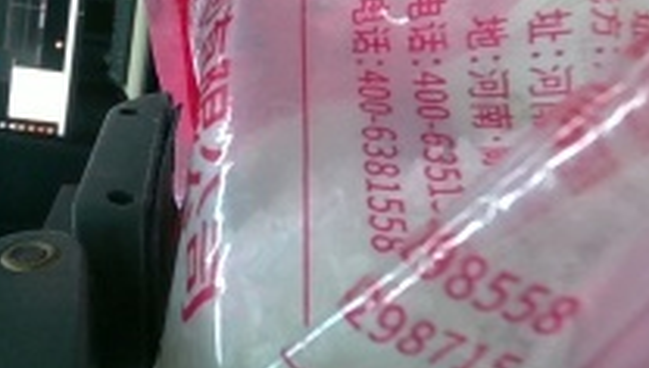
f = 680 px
> Where along the depth axis is the spot at (313, 235), counting from the camera in cm? A rough figure will do. Don't use digits.
Eight centimetres.
> Give me the range from the camera to the spot at (397, 135). Report lengths in cm. A rough figure will do. Don't use digits.
Eight centimetres.
> How much deeper does the spot at (113, 67) sit in the image than the spot at (644, 210) in cm? A rough figure will do. Don't use digits.
One hundred forty-nine centimetres.
> how far away is the spot at (407, 313) from the camera in this shot
Report lengths in cm. A rough figure will do. Don't use digits.
Seven centimetres.
> I'd like the distance from the camera to the spot at (26, 73). Report lengths in cm. A rough figure will do. Don't use digits.
One hundred sixty-three centimetres.
